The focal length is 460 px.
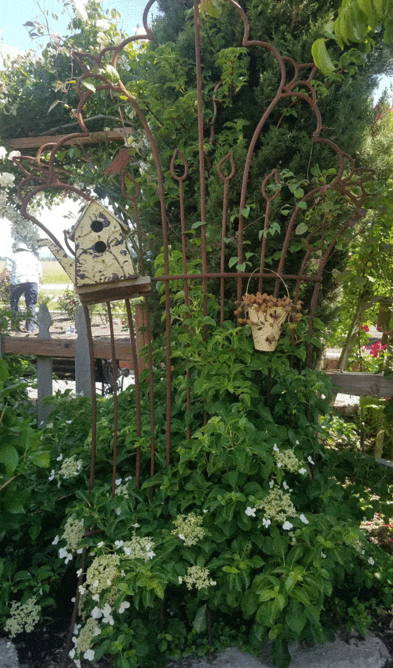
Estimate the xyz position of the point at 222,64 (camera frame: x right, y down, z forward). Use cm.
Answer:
(15, -155, 266)

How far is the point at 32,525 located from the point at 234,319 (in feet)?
5.02

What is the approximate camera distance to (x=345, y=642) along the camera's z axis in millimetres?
2043

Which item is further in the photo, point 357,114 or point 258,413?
point 357,114

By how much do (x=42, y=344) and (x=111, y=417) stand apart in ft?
5.15

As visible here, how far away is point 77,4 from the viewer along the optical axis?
4.21m

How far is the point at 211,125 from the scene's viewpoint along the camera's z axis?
2.79 metres

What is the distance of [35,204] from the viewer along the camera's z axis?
228 inches

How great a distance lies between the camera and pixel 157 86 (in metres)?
2.96

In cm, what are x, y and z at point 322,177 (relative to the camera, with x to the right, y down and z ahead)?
(67, -84, 247)

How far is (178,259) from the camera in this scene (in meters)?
2.26

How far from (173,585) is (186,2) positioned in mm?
3585

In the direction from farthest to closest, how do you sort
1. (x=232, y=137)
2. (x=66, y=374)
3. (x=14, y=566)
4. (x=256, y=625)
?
(x=66, y=374), (x=232, y=137), (x=14, y=566), (x=256, y=625)

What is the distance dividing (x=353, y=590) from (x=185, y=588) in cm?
84

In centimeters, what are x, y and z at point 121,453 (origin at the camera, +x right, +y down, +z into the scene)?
(-36, 57, 222)

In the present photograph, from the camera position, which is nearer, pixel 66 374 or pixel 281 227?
pixel 281 227

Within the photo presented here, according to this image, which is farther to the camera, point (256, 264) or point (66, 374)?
point (66, 374)

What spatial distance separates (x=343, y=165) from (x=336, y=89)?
0.78m

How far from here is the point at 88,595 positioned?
2.02 metres

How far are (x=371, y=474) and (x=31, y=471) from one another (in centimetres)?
180

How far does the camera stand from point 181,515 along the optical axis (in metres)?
1.91

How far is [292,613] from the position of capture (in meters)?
1.64

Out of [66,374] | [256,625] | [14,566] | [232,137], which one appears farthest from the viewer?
[66,374]
